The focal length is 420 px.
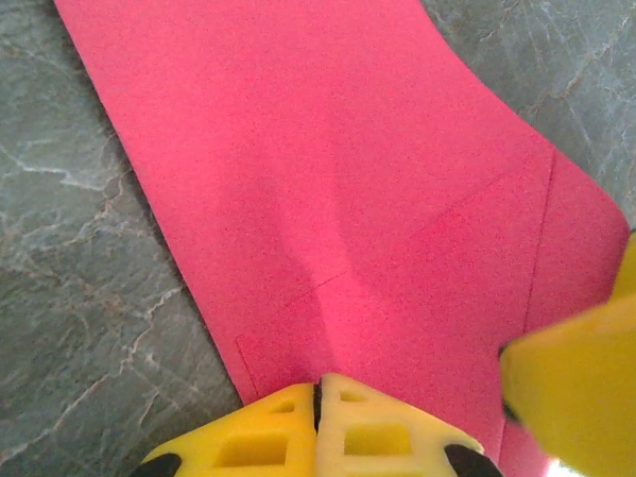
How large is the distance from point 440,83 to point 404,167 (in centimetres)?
3.3

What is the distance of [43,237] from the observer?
7.1 cm

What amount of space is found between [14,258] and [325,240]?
0.060 metres

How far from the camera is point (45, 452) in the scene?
69mm

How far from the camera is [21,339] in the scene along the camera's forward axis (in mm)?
68

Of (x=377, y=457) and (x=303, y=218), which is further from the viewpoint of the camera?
(x=303, y=218)

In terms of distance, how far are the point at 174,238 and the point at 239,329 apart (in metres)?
0.023

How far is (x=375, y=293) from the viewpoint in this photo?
0.106 m

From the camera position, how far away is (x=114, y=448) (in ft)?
0.242

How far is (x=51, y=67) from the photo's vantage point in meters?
0.074

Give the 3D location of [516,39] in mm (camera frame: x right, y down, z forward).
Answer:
(72, -72, 152)

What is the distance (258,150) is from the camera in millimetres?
92

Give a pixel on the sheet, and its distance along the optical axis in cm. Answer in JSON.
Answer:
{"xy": [336, 181], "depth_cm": 10.3}

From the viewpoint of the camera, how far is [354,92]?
0.354 feet

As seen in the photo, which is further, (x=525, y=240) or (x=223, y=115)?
(x=525, y=240)

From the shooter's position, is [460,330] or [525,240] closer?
[460,330]

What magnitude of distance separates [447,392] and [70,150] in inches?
4.22

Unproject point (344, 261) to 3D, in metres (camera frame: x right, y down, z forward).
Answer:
(0.006, 0.006, 0.101)
